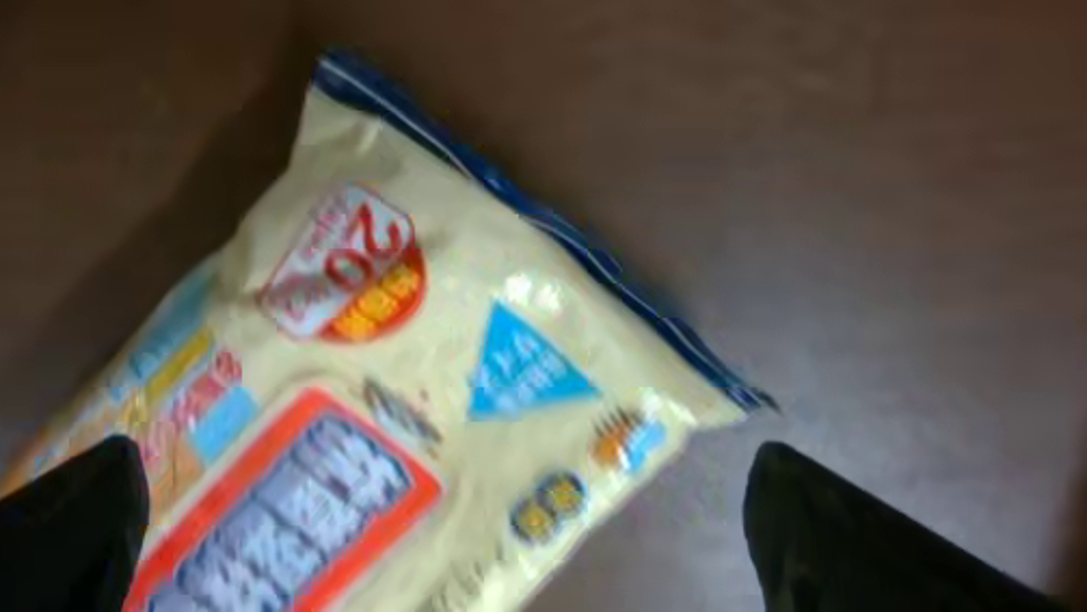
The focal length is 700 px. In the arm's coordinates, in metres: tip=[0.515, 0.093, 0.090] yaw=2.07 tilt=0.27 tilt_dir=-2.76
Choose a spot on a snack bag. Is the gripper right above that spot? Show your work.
Snack bag: pixel (405, 398)
Spot straight below the gripper: (435, 342)
Error right in the image ≈ -0.006 m
Error up in the image ≈ -0.013 m
Image right, in the arm's axes = (cos(yaw), sin(yaw)) = (cos(2.07), sin(2.07)) = (-0.479, 0.878)
Image up, in the arm's axes = (-sin(yaw), cos(yaw)) = (-0.878, -0.479)
Move = error right × image right + error up × image up = -0.006 × (-0.479, 0.878) + (-0.013) × (-0.878, -0.479) = (0.014, 0.001) m
Goal = tip + move = (0.515, 0.093) + (0.014, 0.001) = (0.529, 0.094) m
Distance to move = √(0.014² + 0.001²) = 0.014 m
Lined up (within 0.02 m)? 0.014 < 0.02, so yes
